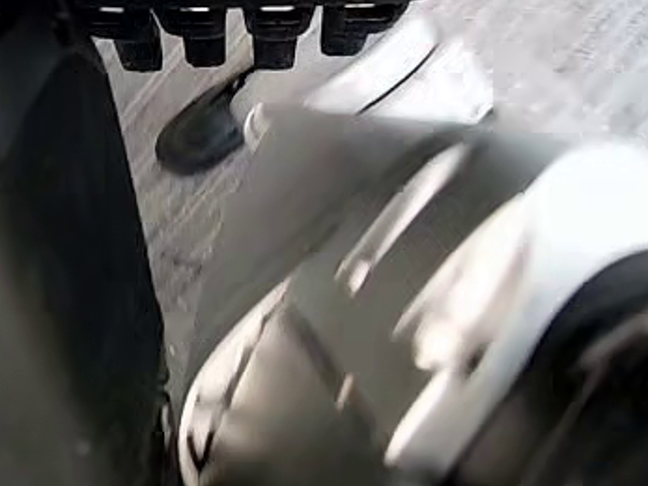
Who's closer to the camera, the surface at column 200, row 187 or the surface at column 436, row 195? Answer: the surface at column 436, row 195
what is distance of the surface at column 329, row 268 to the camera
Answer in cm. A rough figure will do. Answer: 11 cm
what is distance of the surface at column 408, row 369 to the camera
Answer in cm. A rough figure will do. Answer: 9 cm
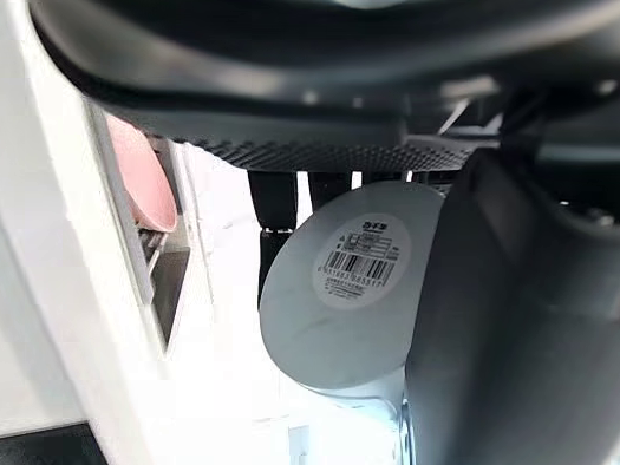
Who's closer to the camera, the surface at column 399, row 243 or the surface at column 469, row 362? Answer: the surface at column 469, row 362
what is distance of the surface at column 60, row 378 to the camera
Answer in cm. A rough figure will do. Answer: 25 cm
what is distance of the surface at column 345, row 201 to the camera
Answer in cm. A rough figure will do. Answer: 11 cm
